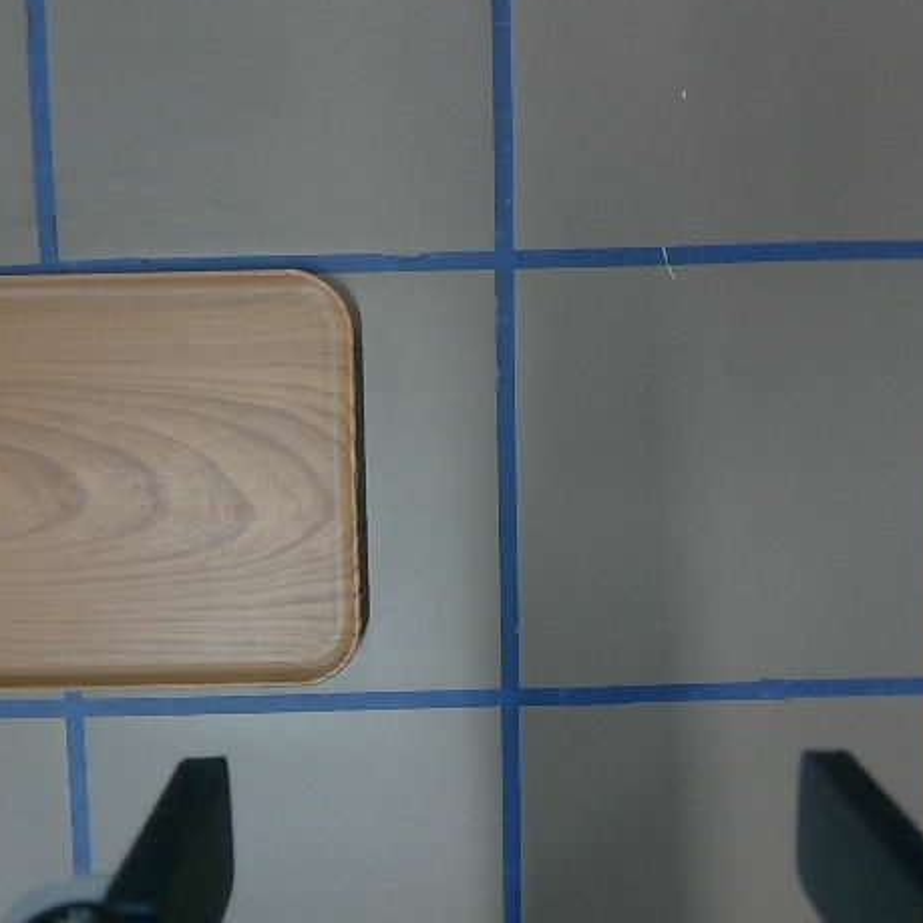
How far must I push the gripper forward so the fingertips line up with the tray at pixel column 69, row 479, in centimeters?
~34.7 centimeters.
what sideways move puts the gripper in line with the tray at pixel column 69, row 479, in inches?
8.4 inches left.
